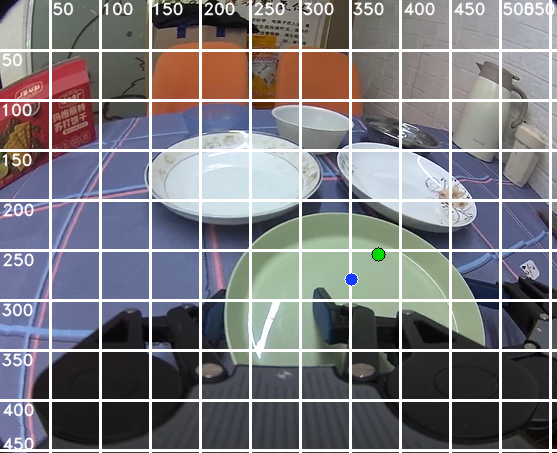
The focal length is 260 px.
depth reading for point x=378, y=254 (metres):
0.19
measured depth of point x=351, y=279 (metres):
0.17
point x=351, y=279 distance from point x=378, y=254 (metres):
0.03
